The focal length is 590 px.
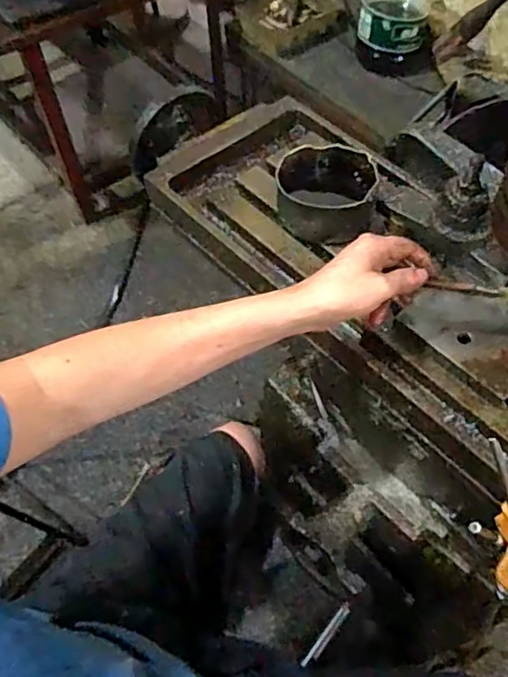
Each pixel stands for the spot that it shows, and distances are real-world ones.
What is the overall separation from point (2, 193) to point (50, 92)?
498 millimetres

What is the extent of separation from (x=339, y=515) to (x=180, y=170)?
446 mm

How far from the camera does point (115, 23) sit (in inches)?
94.78

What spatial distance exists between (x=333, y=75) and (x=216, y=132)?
958 mm

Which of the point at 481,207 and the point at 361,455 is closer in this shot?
the point at 481,207

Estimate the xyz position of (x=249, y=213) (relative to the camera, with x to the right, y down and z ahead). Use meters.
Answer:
(0.000, -0.149, 0.674)

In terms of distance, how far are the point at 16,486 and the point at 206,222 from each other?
3.191 ft

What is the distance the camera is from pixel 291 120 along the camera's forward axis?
2.515ft

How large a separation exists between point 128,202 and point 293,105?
1.145 meters

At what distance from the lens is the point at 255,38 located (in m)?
1.609

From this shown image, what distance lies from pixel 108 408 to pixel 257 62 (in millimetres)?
1444

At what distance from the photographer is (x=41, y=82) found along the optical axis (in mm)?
2233

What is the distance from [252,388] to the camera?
1499 mm

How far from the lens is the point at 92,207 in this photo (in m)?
1.848

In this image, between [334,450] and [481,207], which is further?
[334,450]

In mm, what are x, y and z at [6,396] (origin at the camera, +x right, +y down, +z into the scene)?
(-162, 36, 421)

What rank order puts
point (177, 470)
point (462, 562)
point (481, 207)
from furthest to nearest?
point (177, 470)
point (462, 562)
point (481, 207)

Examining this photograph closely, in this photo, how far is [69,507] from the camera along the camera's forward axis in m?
1.388

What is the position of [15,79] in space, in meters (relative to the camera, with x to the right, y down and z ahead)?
(-0.862, -0.975, 2.236)

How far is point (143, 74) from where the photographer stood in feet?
7.020

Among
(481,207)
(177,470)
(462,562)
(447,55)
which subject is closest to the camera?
(481,207)

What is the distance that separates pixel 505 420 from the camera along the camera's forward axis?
1.708 feet
